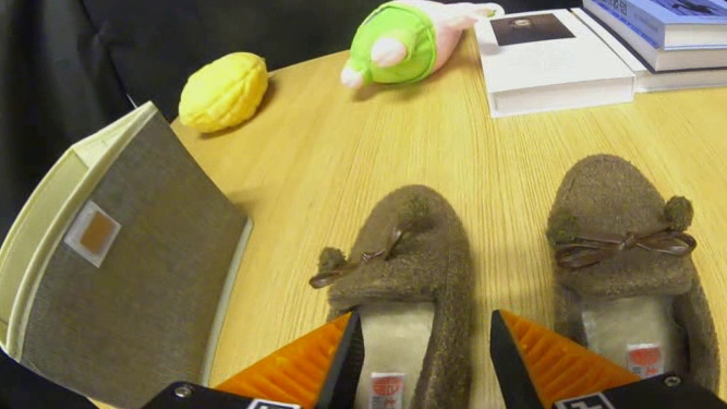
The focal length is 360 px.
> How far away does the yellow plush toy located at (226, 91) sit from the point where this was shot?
Approximately 51.6cm.
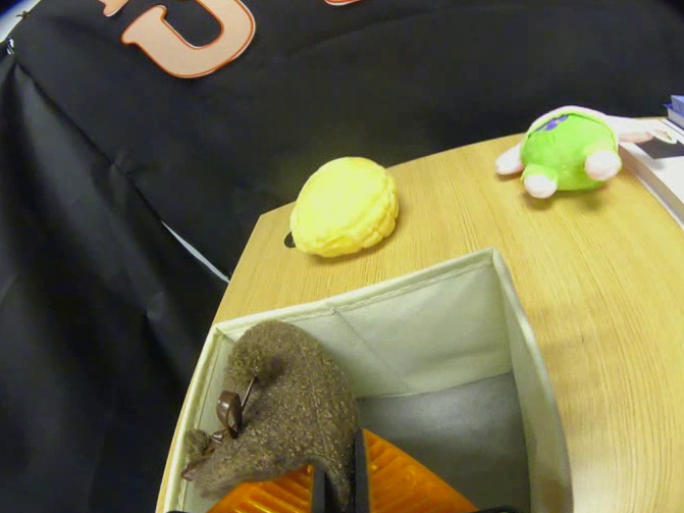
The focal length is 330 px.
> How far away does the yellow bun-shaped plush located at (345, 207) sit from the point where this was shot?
Approximately 42.1cm.
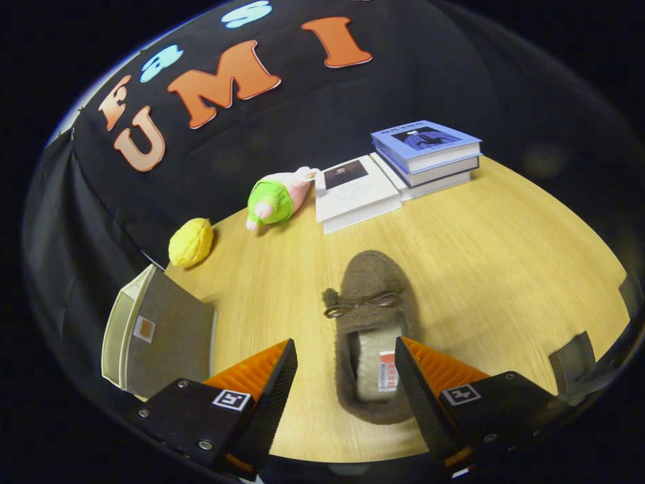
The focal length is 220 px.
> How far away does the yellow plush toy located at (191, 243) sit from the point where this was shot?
Approximately 56.4cm.
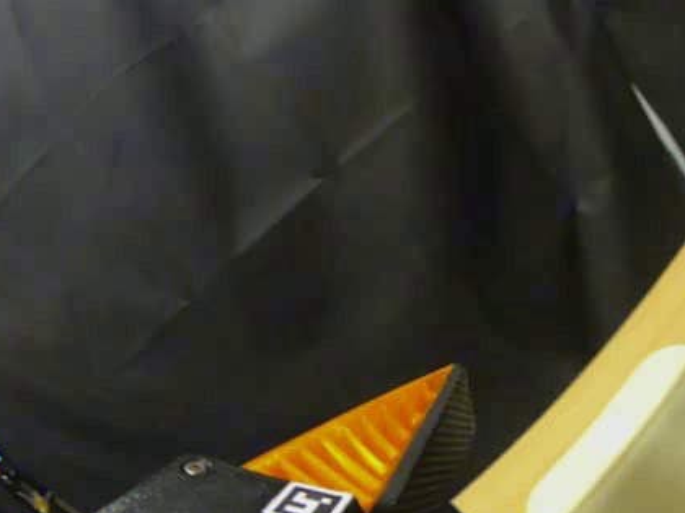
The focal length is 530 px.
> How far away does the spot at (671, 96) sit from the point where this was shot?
Approximately 88.8cm.
